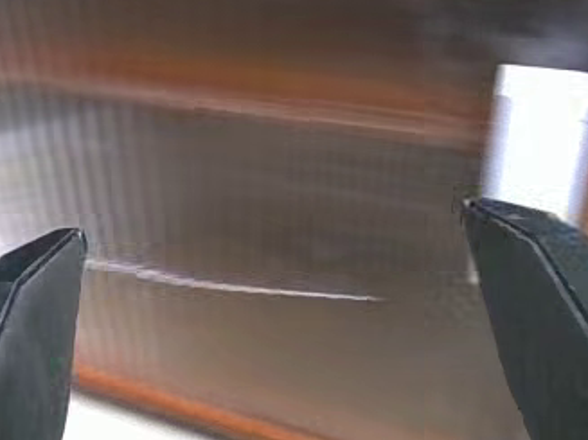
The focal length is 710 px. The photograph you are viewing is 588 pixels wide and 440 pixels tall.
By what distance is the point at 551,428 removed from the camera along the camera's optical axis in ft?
0.280

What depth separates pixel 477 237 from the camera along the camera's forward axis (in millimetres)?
109

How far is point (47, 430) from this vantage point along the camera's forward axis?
8.5 centimetres

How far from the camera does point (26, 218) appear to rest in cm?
37.3

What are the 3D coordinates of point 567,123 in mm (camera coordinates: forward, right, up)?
(246, 90, 33)

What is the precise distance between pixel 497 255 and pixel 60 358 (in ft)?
0.204

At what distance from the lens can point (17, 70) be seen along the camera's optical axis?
32.5cm

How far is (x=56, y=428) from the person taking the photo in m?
0.089

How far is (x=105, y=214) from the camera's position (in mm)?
357

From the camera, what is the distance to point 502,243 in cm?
10.0

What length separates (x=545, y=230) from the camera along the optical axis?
9.5 centimetres

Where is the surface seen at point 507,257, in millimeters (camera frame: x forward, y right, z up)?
(99, 28, -5)

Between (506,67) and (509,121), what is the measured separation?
1.9 cm

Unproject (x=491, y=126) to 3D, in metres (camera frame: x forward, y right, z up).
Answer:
(0.255, 0.068, 0.033)
